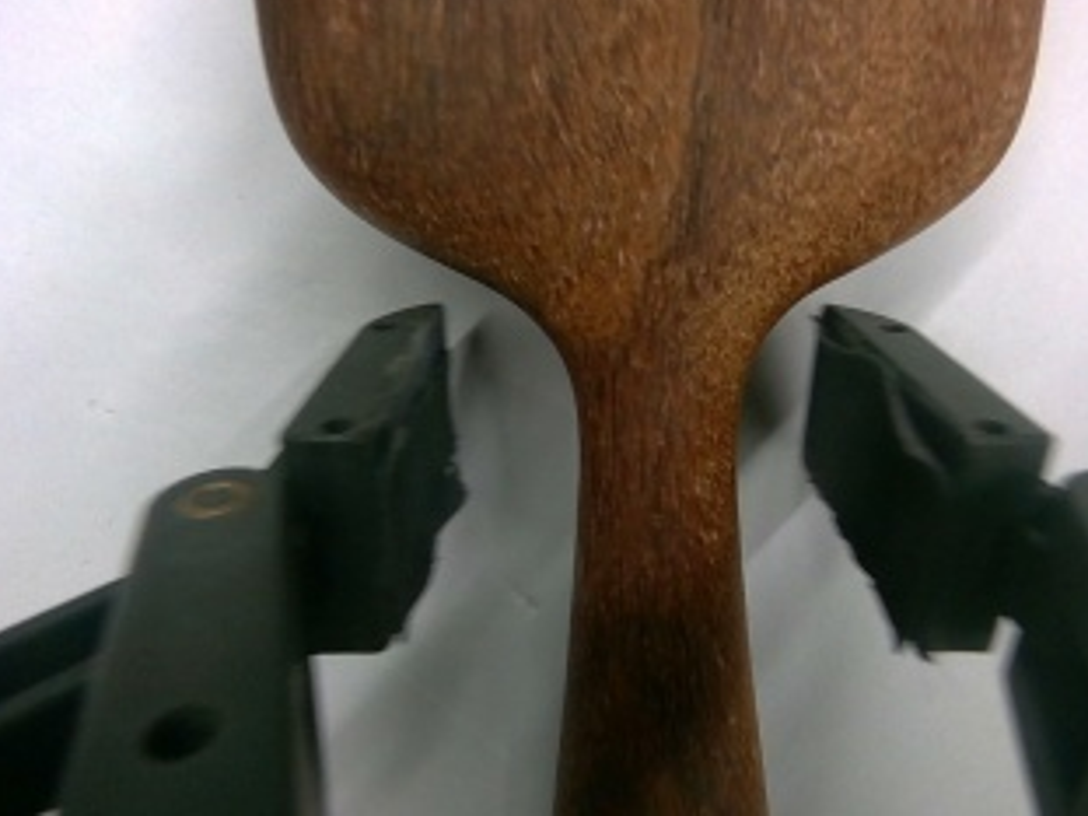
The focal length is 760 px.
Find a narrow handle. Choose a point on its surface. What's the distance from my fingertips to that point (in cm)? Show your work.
Where the fingertips would meet: at (614, 363), depth ≈ 10.8 cm
Narrow handle: at (659, 751), depth ≈ 7.3 cm
Forward = object depth - fingertip depth = 7.3 - 10.8 = -3.5 cm
Right of the fingertips ≈ 0.3 cm
Down from the fingertips ≈ 3.9 cm
Total distance = √(forward² + right² + down²) = √((-3.5)² + 0.3² + 3.9²) = 5.2 cm
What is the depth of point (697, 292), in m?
0.070
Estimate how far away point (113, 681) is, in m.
0.048
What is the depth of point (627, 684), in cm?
7.4
